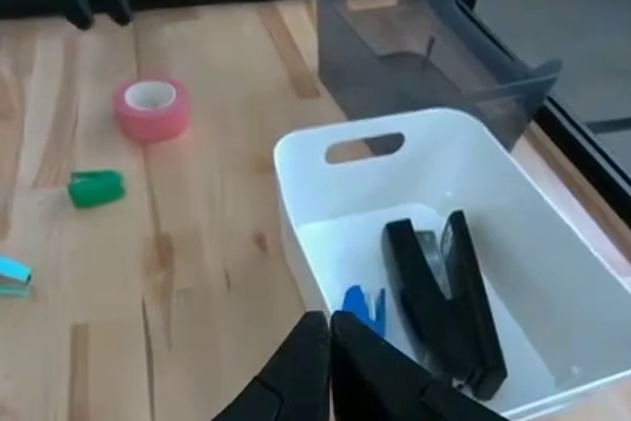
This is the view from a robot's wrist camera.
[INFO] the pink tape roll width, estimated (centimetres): 5.9
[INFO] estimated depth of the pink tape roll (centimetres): 44.3
